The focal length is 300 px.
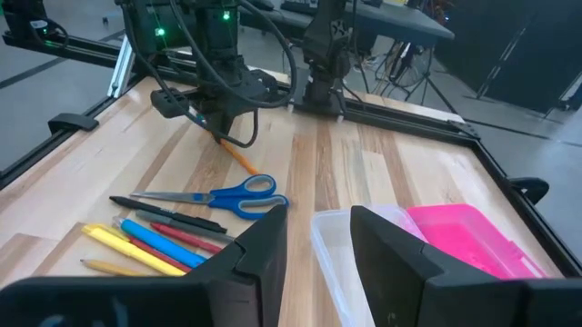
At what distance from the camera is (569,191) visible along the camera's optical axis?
229.1 cm

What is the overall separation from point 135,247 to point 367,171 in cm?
36.6

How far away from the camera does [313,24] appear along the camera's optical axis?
0.537m

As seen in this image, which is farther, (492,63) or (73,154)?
(492,63)

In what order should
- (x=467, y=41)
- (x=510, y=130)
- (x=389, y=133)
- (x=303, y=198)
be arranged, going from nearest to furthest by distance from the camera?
(x=303, y=198) < (x=389, y=133) < (x=510, y=130) < (x=467, y=41)

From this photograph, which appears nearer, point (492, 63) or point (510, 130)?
point (510, 130)

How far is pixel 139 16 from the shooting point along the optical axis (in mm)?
306

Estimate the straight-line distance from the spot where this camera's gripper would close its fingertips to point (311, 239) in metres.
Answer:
0.256

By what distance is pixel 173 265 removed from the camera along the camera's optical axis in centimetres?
29.7

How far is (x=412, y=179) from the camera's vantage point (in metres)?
0.517

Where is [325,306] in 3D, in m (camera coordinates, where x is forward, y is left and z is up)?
(0.303, -0.034, -0.145)

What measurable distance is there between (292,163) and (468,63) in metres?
4.198

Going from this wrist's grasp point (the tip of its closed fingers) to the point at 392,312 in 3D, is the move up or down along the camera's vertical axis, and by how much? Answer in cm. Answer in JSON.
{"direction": "down", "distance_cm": 1.8}

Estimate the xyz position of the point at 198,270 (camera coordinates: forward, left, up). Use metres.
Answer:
(0.062, 0.020, -0.022)

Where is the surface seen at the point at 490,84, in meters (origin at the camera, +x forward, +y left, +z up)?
(3.522, -2.391, 0.990)

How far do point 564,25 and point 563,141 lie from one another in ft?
3.882

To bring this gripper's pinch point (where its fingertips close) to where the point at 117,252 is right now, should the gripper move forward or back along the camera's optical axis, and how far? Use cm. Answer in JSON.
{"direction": "forward", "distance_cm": 19.3}

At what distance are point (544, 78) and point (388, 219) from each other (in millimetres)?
4112

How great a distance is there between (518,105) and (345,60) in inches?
158.22

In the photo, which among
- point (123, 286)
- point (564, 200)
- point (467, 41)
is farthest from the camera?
point (467, 41)

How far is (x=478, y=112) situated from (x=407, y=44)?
276.4 cm

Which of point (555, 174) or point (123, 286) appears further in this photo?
point (555, 174)

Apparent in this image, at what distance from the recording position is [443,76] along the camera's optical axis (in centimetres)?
400.9

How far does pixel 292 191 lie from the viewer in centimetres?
43.1

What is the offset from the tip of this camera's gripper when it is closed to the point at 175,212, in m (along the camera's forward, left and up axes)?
(0.249, 0.151, -0.037)

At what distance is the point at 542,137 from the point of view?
3.028 meters

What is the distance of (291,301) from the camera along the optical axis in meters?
0.301
